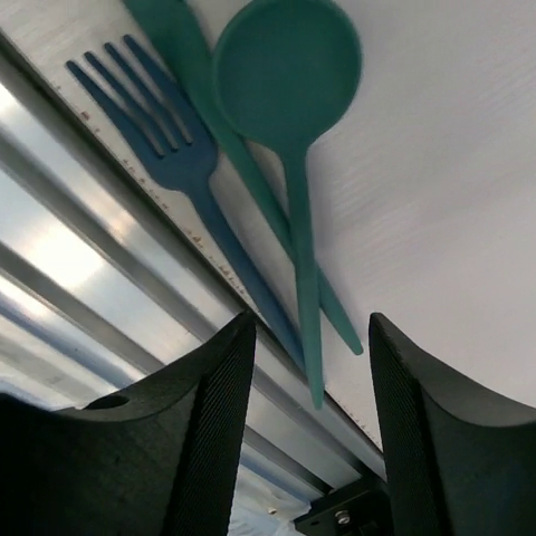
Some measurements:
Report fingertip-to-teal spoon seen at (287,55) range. 8.2 cm
